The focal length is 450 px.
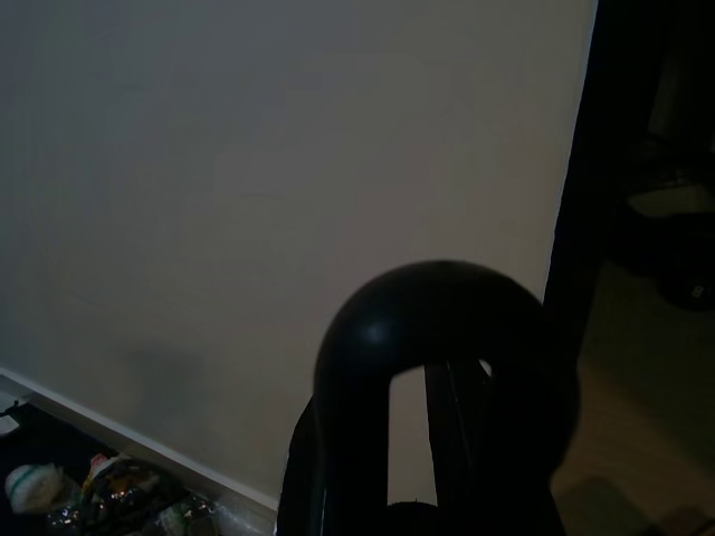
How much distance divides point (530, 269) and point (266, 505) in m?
0.59

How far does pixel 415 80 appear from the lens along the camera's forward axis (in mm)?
277

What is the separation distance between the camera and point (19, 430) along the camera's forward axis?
3.029 feet

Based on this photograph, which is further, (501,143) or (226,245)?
(226,245)

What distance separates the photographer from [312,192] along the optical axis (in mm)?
359

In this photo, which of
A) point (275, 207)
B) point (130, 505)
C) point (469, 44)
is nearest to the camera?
point (469, 44)

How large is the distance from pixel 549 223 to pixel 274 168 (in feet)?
0.69

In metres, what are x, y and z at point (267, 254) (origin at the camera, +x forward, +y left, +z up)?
(0.419, 0.081, 0.008)

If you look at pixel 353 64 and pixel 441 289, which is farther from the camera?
pixel 353 64

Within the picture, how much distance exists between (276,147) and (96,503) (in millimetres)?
727

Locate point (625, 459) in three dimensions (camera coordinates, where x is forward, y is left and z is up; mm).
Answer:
(802, -479, -350)

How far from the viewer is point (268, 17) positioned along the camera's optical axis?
0.978 ft

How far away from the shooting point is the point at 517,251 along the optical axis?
1.004 feet

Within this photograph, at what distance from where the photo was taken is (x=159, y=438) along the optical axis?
77.7 cm

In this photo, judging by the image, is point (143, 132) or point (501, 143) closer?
point (501, 143)

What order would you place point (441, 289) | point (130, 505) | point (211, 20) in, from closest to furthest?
point (441, 289)
point (211, 20)
point (130, 505)

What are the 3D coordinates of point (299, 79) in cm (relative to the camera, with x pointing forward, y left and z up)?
(31.2, 3.8, 12.6)

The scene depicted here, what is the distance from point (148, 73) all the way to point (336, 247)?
21.0cm

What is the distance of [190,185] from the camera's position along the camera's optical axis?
0.42 metres

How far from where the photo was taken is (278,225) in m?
0.39

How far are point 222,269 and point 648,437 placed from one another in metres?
0.83

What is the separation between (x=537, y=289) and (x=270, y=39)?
250 mm

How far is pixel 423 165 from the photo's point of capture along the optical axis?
0.30m
